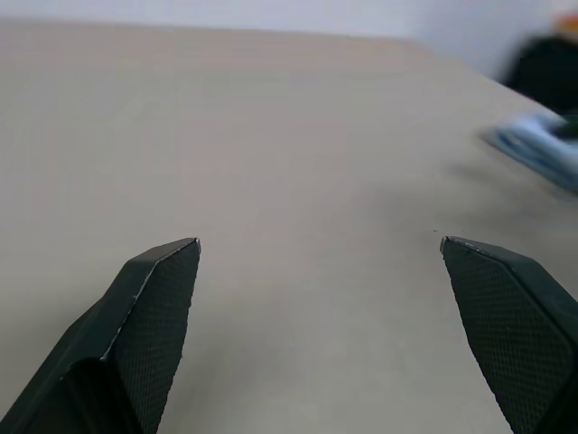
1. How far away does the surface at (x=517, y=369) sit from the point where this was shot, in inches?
2.7 inches.
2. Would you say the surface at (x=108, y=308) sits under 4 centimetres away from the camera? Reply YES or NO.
NO.
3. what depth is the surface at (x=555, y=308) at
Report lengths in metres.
0.062 metres.
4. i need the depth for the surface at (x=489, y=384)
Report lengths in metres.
0.080 metres.
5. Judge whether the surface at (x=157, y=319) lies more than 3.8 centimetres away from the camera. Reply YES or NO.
YES.
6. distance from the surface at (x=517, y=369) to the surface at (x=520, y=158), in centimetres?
49.3 centimetres.
